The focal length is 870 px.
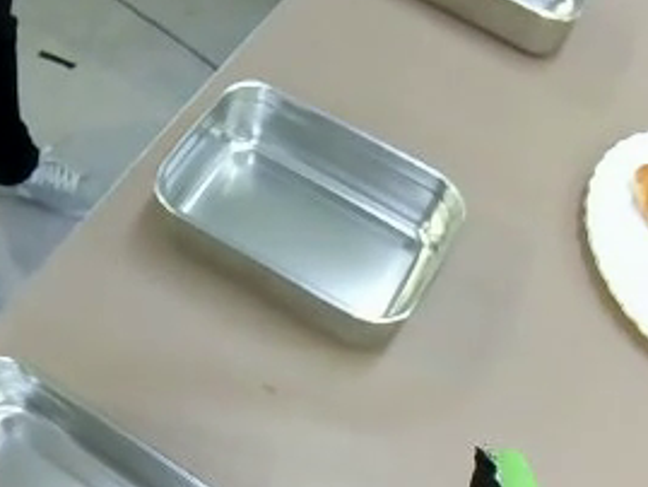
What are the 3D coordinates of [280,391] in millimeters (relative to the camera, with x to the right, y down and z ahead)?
(-26, 93, 543)

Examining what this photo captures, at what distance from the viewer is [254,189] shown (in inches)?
23.92

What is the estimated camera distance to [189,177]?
0.577 m

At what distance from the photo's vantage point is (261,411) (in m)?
0.534

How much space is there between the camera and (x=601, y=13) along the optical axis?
0.799 metres

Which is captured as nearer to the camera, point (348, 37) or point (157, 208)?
point (157, 208)

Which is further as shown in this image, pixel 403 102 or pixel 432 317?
pixel 403 102

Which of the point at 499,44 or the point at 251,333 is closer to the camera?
the point at 251,333

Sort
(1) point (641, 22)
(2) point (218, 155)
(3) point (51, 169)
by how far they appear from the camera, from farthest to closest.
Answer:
(3) point (51, 169) → (1) point (641, 22) → (2) point (218, 155)

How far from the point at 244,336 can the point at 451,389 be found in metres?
0.140

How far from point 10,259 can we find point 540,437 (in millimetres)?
1237

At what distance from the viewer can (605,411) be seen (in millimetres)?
580

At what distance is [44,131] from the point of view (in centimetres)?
172.0

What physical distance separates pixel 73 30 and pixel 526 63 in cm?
138.6

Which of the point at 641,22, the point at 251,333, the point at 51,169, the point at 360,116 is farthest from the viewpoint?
the point at 51,169

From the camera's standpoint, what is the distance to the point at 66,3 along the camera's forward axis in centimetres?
191.1

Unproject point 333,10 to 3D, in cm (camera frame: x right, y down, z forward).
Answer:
(1.2, -19.7, 73.0)

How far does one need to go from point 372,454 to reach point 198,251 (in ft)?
0.558

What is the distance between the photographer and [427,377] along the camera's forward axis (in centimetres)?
56.8

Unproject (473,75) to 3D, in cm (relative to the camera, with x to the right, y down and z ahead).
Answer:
(12.8, -13.9, 72.0)

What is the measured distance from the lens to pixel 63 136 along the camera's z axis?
171.9 centimetres

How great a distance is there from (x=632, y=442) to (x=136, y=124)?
4.569 feet

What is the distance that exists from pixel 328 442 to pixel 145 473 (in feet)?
0.405
